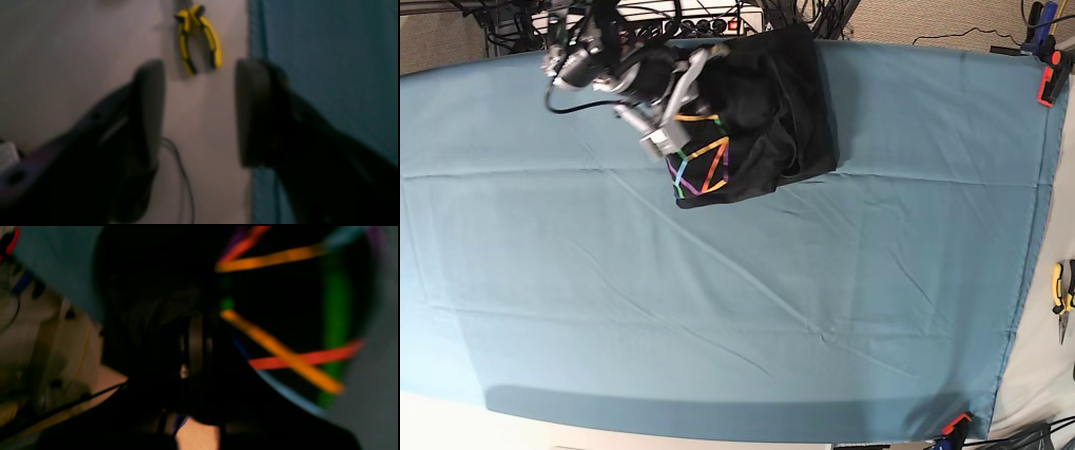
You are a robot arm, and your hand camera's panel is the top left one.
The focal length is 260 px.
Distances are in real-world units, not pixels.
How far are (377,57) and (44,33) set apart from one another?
49.2cm

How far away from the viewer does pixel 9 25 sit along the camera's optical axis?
1.422ft

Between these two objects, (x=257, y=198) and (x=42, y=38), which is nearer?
(x=257, y=198)

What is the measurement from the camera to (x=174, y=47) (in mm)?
371

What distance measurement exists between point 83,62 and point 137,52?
0.091 m

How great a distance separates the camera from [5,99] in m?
0.424

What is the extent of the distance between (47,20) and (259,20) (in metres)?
0.338

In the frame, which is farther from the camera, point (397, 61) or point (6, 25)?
point (6, 25)

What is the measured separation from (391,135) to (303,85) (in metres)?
0.120

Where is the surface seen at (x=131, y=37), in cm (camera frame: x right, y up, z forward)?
(-10.2, 11.2, 38.5)

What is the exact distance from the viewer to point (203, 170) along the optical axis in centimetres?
35.2

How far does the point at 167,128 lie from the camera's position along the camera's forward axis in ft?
1.200

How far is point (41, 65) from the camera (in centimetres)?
41.4

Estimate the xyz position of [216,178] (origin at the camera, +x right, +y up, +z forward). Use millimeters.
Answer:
(25, -88, 347)

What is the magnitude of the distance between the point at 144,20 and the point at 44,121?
0.217 metres

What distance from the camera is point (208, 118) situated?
0.355m

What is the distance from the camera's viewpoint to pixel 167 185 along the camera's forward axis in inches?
14.21

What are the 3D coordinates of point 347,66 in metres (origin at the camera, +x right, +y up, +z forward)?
(0.193, 0.058, 0.322)

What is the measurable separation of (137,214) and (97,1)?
323mm

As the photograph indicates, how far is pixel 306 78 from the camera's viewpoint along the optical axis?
0.331 meters

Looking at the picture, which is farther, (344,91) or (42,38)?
(42,38)
